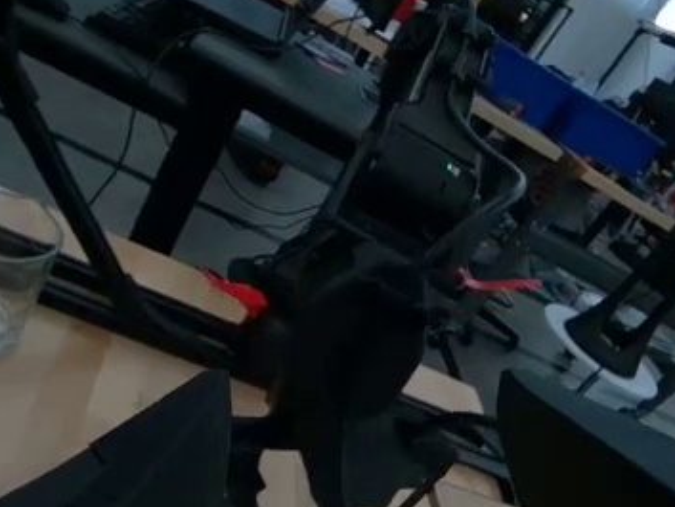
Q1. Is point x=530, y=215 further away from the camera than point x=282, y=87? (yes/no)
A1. Yes.

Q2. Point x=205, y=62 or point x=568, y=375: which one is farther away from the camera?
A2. point x=568, y=375

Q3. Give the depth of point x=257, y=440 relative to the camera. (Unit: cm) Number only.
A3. 36.2

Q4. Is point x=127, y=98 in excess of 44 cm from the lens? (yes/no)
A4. Yes.

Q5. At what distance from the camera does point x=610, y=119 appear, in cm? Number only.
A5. 258.9

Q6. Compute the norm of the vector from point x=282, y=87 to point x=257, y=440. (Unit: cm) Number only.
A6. 72.9

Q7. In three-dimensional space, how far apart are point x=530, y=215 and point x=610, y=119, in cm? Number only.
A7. 49.3

